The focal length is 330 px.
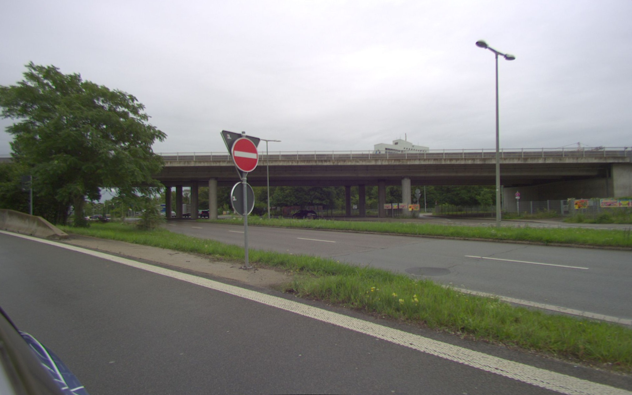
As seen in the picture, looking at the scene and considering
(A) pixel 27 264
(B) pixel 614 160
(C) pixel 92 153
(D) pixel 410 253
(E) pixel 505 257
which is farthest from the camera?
(B) pixel 614 160

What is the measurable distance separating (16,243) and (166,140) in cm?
1145

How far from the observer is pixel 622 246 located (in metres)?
9.99

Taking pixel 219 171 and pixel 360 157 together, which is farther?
pixel 219 171

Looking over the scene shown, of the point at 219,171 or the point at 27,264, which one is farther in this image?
the point at 219,171

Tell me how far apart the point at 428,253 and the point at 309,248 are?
4.53 meters

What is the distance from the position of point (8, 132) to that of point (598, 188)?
193ft

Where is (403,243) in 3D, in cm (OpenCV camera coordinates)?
(377, 186, 1345)

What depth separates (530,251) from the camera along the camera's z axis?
33.1ft

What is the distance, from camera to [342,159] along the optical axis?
43304mm

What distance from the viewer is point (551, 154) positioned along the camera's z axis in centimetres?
4066

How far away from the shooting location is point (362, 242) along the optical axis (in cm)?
1433

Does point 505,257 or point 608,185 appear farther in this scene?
point 608,185

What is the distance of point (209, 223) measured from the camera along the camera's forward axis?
126 ft

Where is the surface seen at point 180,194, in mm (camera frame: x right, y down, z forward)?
(-25113, -290, 63289)

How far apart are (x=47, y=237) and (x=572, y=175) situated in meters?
61.2

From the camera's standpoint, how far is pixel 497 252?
10.1 meters

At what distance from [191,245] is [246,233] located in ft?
31.1

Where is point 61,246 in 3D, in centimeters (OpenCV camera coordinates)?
(-836, 163, 1100)

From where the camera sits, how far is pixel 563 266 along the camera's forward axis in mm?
7776

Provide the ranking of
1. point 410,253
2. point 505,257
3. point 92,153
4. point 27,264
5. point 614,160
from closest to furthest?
point 27,264, point 505,257, point 410,253, point 92,153, point 614,160

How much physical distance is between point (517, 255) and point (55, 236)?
53.4ft

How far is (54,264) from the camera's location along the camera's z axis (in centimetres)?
787
